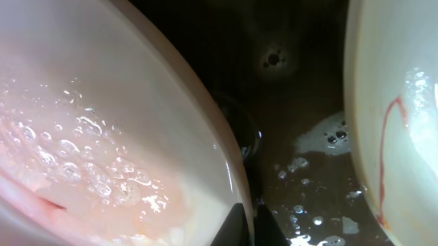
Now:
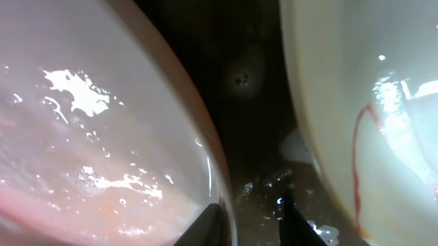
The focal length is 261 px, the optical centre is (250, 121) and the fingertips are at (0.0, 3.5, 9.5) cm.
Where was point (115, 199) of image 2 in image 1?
[131, 206]
